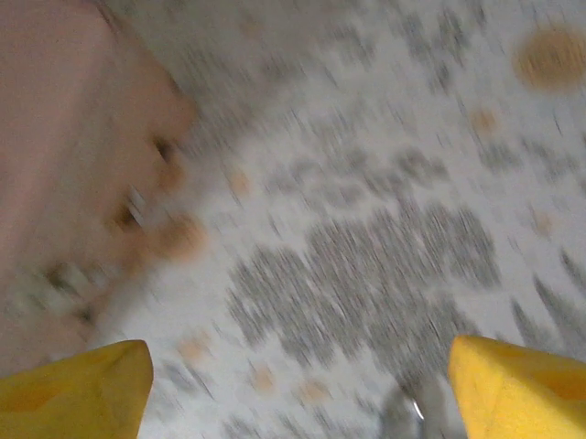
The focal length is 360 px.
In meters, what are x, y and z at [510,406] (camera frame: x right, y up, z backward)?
(0.042, -0.037, -0.069)

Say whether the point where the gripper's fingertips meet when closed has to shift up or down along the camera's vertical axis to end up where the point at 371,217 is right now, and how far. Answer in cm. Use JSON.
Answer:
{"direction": "up", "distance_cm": 3.7}

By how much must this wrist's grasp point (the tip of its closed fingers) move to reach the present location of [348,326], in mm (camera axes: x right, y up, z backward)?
(29, -26, -112)

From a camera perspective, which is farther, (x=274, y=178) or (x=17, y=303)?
(x=274, y=178)

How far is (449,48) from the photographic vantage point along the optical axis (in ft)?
0.69

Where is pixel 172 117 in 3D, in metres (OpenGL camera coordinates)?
(-0.070, 0.058, -0.202)

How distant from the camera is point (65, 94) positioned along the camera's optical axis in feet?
0.46

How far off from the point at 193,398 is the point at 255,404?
0.123 feet

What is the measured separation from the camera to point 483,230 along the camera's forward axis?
200mm

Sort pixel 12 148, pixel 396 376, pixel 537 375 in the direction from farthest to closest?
1. pixel 396 376
2. pixel 12 148
3. pixel 537 375

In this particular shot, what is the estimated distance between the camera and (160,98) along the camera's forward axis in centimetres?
18.3

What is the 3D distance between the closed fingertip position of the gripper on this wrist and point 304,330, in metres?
0.12

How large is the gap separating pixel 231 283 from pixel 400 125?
137 mm

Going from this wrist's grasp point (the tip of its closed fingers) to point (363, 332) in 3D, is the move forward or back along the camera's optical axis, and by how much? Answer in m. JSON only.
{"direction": "forward", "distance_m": 0.111}

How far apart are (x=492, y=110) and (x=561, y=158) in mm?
47

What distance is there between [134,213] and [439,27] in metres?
0.21

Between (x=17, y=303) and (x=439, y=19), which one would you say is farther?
(x=439, y=19)

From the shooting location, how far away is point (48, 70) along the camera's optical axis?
140 millimetres

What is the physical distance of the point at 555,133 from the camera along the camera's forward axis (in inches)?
7.84

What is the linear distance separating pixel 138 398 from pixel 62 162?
0.10 meters

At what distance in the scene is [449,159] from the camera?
0.672ft

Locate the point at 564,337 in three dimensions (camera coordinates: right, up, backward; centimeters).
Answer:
(14.6, -6.4, -19.2)

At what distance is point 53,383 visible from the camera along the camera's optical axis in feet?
0.23

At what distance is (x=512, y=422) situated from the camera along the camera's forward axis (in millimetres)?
69

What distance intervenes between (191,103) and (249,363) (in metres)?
0.16

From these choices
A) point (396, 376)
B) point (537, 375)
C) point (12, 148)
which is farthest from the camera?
point (396, 376)

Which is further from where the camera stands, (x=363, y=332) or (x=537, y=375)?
(x=363, y=332)
